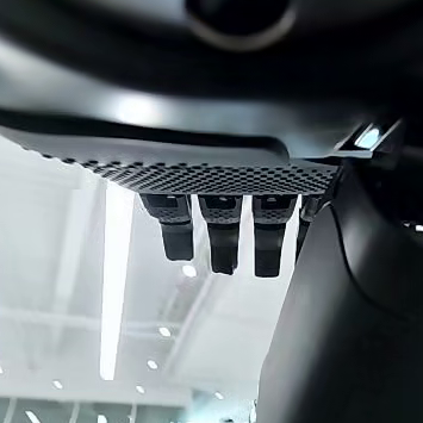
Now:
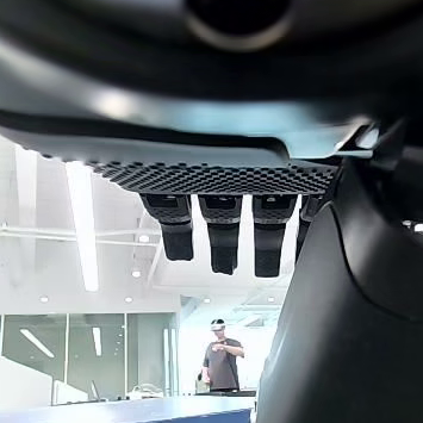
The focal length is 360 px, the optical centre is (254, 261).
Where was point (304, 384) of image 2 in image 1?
on the gripper
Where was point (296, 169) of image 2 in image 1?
on the gripper
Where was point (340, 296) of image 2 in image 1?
on the gripper
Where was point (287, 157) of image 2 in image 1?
on the gripper
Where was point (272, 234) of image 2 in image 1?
on the gripper
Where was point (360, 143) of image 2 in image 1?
on the gripper
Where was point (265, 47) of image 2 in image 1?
on the gripper
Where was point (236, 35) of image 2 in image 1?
on the gripper
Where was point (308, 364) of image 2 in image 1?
on the gripper
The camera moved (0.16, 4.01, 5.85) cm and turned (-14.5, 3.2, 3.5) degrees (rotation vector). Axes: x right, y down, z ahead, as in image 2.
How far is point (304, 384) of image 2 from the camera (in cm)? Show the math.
Match in image 1: it moves with the camera, so can't triangulate
Depth ~ 6.2 cm
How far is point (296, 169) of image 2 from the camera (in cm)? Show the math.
Match in image 1: it moves with the camera, so can't triangulate
Depth ~ 7.5 cm
